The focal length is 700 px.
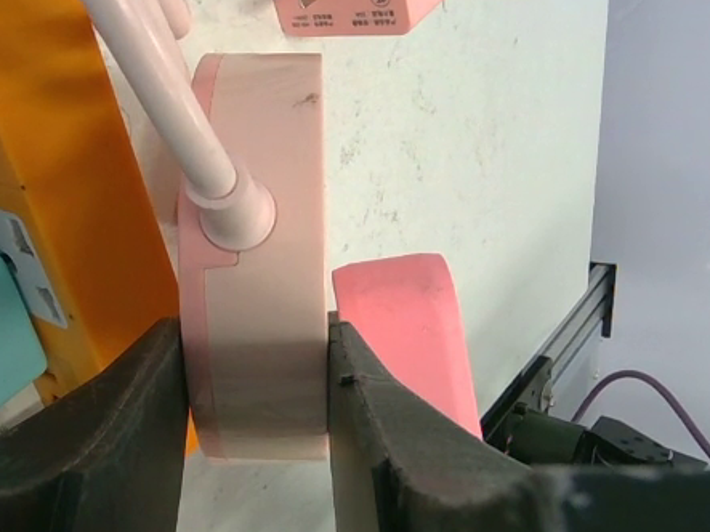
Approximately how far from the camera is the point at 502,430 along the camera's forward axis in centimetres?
58.0

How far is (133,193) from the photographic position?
0.170 metres

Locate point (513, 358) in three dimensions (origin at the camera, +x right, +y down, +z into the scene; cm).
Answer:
(13.3, 7.8, 60.7)

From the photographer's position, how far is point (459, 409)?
0.178m

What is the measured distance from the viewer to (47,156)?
0.148 meters

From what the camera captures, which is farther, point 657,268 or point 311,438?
point 657,268

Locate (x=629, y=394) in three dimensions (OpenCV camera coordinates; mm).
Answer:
(322, 153, 860)

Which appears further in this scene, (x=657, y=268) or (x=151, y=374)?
(x=657, y=268)

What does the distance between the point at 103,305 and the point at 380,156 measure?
220 mm

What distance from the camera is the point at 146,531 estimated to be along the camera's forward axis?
0.336ft

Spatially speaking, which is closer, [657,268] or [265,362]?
[265,362]

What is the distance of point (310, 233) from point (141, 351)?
3.7 cm

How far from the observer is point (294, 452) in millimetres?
146

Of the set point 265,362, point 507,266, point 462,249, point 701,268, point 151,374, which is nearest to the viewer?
point 151,374

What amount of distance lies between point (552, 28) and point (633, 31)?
22.3cm

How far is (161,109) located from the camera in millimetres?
99

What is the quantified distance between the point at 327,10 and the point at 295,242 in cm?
16.4

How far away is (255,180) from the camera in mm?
123

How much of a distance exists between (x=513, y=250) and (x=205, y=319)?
0.457 meters

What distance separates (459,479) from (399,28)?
211mm

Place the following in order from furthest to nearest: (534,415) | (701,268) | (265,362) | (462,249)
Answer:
1. (701,268)
2. (534,415)
3. (462,249)
4. (265,362)

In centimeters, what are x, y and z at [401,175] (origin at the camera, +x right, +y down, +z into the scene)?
(2.5, -5.0, 38.6)

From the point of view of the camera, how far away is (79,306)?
0.164 metres
